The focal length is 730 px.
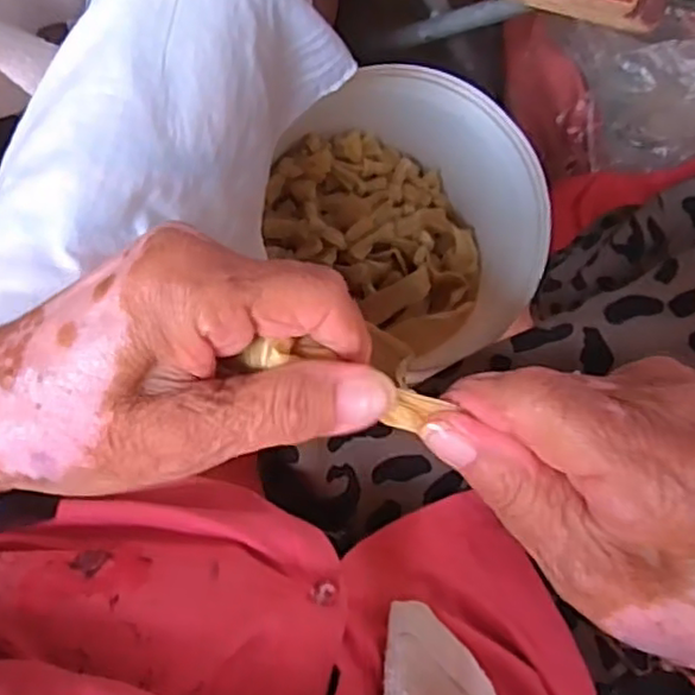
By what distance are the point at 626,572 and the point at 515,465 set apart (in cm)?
3.7

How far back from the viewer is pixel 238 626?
27.0cm

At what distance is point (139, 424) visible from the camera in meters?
0.178

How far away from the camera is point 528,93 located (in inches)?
33.75

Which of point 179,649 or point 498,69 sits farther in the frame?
point 498,69

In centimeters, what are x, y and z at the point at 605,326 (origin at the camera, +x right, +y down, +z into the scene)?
(13.8, -1.3, 42.2)

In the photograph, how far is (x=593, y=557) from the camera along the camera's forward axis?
0.641 ft

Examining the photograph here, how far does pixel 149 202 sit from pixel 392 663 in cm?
24.6

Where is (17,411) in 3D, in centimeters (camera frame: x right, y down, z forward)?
(-8.5, 1.6, 17.5)

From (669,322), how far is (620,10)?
161 millimetres

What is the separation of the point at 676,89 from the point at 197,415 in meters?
0.877

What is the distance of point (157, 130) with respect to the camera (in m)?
0.369

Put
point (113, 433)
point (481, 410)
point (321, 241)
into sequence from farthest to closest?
point (321, 241) > point (481, 410) > point (113, 433)

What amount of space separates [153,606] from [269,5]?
1.095 ft

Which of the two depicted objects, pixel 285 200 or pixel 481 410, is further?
pixel 285 200

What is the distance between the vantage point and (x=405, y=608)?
1.002ft

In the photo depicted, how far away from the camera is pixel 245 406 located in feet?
0.595

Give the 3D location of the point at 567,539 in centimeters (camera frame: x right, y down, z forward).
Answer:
(5.5, 4.9, 19.8)

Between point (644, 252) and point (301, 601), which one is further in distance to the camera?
point (644, 252)

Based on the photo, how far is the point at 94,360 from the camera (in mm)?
173

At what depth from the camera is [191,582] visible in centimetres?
28.5

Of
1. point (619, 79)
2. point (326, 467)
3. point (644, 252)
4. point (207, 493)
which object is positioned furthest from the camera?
point (619, 79)

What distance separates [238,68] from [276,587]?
0.914 feet
